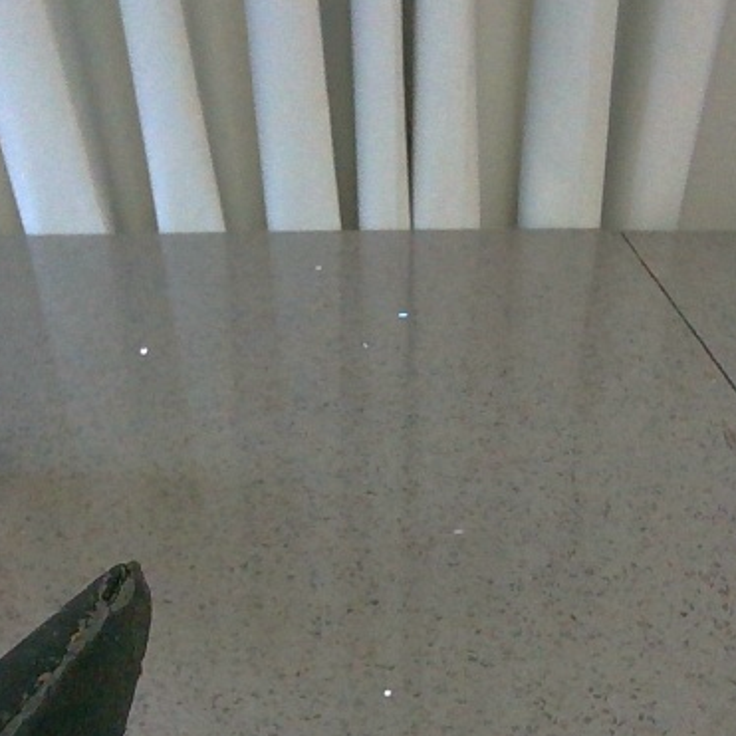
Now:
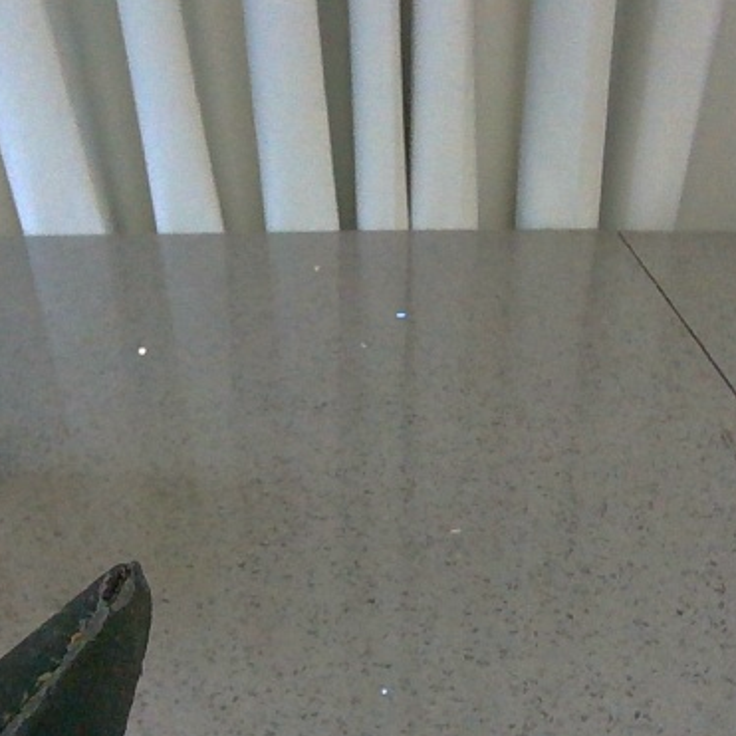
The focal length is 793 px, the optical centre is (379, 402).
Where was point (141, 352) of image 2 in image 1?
[143, 352]
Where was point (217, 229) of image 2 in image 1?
[219, 228]
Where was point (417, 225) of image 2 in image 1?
[419, 224]
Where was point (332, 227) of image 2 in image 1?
[334, 226]
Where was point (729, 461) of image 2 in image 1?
[732, 461]
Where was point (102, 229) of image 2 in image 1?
[103, 228]
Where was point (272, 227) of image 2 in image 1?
[274, 226]
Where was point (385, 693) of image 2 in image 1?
[388, 695]
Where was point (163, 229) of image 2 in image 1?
[165, 228]
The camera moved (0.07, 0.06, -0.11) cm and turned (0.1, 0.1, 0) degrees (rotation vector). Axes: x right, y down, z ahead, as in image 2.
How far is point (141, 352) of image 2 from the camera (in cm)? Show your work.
Match in image 1: (143, 352)
Lens distortion: small
Without the rotation = (143, 352) rotated by (-0.1, -0.1, 0) degrees = (142, 353)
Shift in x = 142 - 141 = 1 px, too small to triangulate
Depth by eye: about 51.6 cm
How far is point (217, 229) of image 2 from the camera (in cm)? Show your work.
Match in image 1: (219, 228)
Lens distortion: small
Without the rotation = (219, 228) rotated by (-0.1, -0.1, 0) degrees = (218, 229)
Shift in x = 218 - 217 = 1 px, too small to triangulate
Depth by eye: about 73.2 cm
